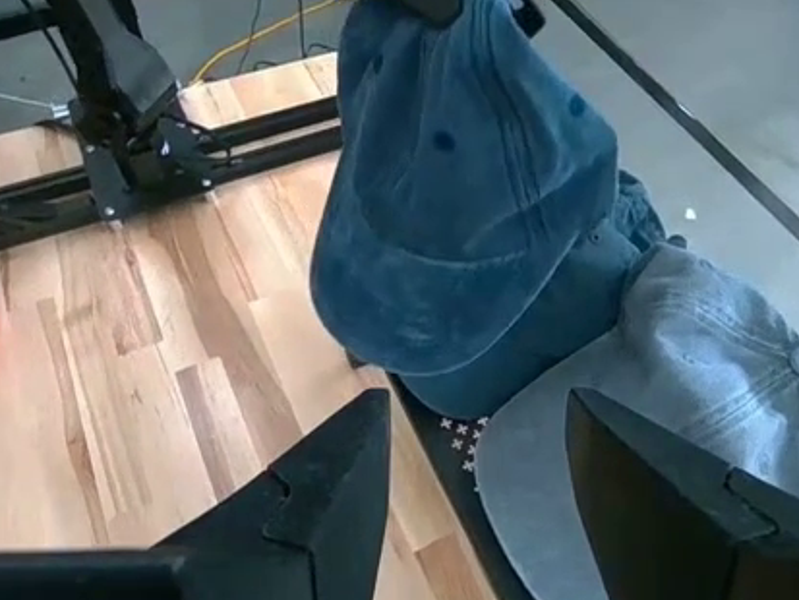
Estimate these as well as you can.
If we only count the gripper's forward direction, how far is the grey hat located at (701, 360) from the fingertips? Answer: Approximately 21.5 cm
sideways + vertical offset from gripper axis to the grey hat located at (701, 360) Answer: Right: 14.0 cm and down: 9.4 cm
